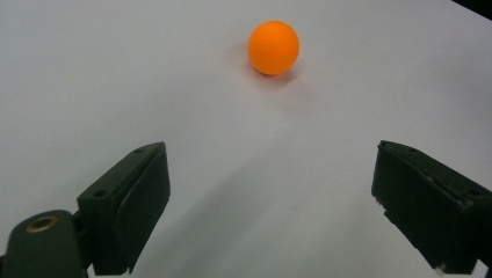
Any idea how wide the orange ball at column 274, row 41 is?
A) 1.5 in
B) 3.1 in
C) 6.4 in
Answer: A
